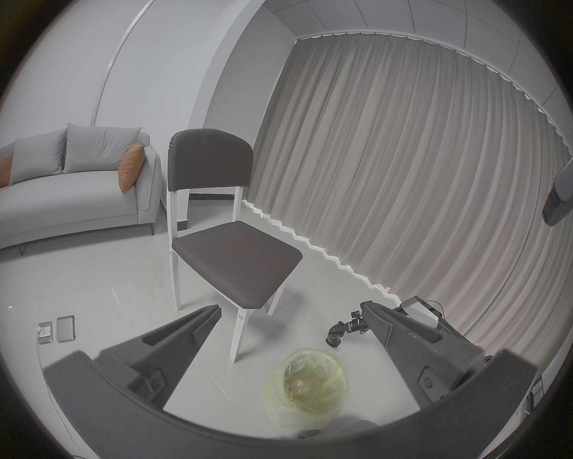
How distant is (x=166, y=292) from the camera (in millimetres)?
675

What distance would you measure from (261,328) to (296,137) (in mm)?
2000

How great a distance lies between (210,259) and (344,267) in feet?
4.776

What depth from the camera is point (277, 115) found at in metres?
1.858

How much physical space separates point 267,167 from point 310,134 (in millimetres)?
727

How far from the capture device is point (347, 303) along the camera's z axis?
3.593 feet

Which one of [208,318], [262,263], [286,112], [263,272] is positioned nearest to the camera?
[208,318]

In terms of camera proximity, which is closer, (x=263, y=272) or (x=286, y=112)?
(x=263, y=272)

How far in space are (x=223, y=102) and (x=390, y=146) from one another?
1925 mm

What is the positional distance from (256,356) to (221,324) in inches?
9.01

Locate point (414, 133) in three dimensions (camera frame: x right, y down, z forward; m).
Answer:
(1.205, -0.919, 1.033)

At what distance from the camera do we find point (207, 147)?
0.429 metres

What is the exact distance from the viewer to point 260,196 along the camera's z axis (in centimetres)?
219.6

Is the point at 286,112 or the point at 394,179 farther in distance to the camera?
the point at 286,112

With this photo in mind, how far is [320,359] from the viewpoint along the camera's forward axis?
0.444 m

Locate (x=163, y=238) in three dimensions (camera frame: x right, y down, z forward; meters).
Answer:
(-0.970, 0.058, 1.021)

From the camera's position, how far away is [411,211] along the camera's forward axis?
3.820 ft

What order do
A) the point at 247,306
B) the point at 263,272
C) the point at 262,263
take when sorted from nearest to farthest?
the point at 247,306, the point at 263,272, the point at 262,263

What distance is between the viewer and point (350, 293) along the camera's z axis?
4.018 feet

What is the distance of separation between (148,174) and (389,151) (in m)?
1.975

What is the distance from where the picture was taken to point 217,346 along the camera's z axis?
554 mm

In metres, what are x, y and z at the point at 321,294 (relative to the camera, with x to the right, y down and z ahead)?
(0.262, 0.479, 1.110)

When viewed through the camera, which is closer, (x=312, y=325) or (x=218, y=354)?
(x=218, y=354)
